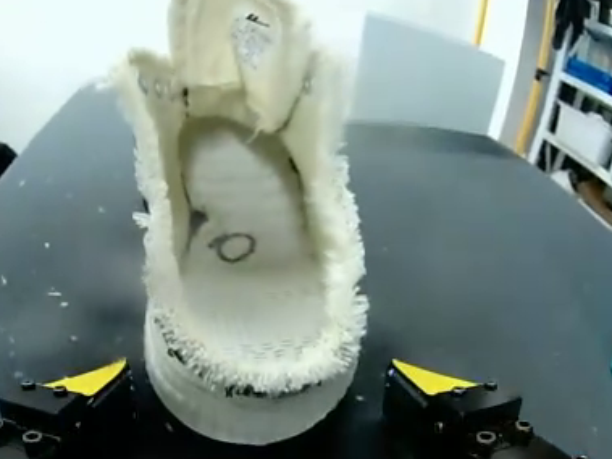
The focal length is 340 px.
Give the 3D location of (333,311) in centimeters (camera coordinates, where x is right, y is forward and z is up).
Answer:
(0.8, 9.3, -2.2)

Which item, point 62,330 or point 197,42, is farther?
point 197,42

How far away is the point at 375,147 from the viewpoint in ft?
1.143

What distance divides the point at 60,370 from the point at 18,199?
6.60 inches

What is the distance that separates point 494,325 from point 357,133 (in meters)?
0.274

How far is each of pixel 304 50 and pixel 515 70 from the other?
2.239 metres

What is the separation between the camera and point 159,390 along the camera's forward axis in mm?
98

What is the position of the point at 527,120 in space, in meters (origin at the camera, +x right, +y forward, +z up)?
(1.338, 1.661, 0.658)

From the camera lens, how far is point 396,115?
1.416 feet

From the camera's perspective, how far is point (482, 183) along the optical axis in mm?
325

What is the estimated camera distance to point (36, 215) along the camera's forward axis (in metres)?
0.175

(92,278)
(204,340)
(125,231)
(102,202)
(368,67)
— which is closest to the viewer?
(204,340)

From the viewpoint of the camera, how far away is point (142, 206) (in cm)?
19.5

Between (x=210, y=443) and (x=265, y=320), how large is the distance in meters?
0.051

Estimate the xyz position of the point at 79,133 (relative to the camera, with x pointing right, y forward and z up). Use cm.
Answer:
(-23.9, 30.0, 10.9)

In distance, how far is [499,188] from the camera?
12.91 inches

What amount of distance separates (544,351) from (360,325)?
5.37 inches

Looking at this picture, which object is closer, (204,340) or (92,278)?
(204,340)

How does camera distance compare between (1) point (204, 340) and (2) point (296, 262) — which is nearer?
(1) point (204, 340)

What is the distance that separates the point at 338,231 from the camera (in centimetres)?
11.1

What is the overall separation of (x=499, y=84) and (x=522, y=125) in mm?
1653

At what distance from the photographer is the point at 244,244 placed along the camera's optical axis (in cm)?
16.2

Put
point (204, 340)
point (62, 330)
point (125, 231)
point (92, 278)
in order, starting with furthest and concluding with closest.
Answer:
point (125, 231) > point (92, 278) > point (62, 330) > point (204, 340)
